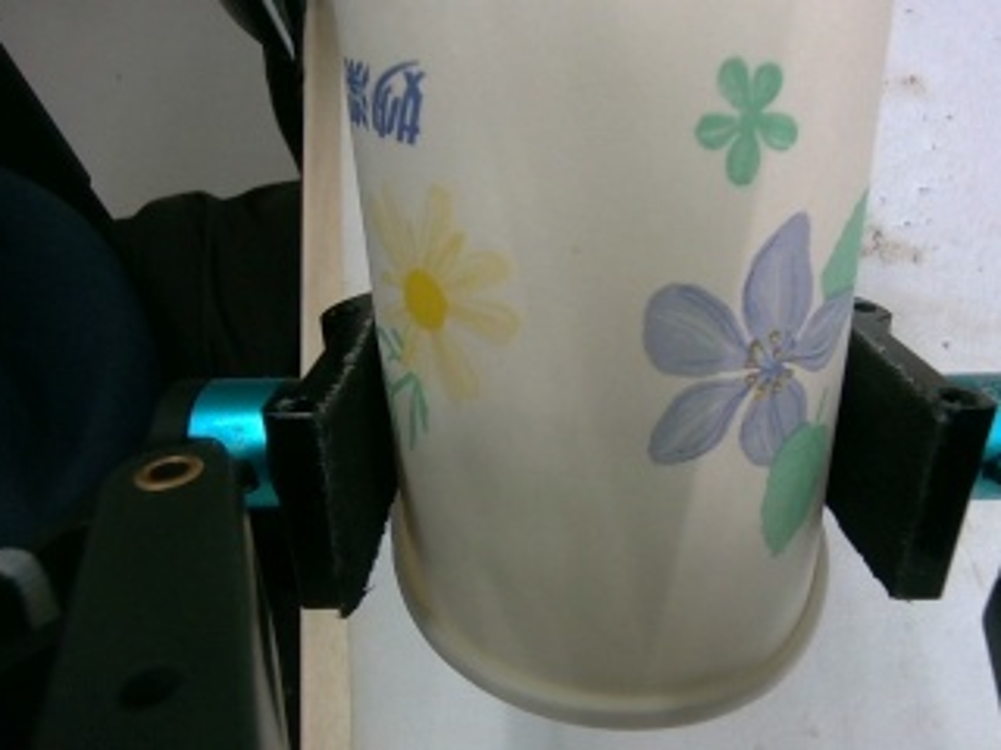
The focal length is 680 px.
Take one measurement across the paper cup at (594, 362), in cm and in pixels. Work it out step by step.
Physical size: about 5.6 cm
Edges: (383, 362), (843, 362)
Apparent size = 843 - 383 = 460 px
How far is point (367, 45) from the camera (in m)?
0.07
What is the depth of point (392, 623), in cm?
17.4
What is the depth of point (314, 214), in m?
0.23
